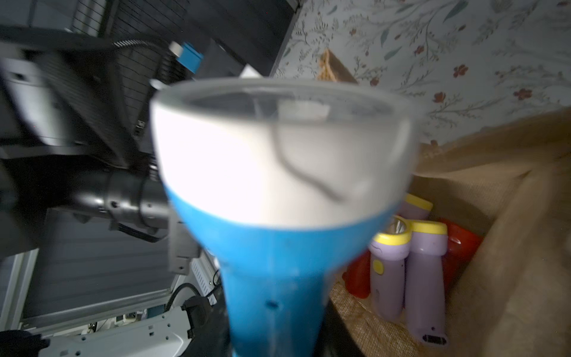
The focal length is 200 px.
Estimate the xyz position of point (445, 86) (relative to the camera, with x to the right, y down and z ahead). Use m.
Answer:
(0.249, -0.122, 0.294)

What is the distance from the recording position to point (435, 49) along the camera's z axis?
1.016 ft

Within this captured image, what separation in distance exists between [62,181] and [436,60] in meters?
0.460

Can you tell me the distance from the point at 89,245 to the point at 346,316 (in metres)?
0.698

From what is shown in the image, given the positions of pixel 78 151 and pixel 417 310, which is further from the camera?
pixel 417 310

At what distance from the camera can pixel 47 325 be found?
53.6cm

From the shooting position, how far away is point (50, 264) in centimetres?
49.1

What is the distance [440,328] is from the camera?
20.7 cm

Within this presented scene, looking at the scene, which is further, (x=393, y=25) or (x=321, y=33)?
(x=321, y=33)

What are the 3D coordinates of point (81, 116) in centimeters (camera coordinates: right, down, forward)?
(-11.5, -3.2, 11.7)

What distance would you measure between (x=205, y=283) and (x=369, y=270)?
505mm

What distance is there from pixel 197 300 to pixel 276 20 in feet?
2.277

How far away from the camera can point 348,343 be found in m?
0.063

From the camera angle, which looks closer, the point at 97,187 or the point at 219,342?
the point at 219,342

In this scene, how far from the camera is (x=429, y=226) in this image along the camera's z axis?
0.719 feet

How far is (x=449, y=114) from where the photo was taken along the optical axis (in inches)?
11.22

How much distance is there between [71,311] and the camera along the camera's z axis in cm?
56.4
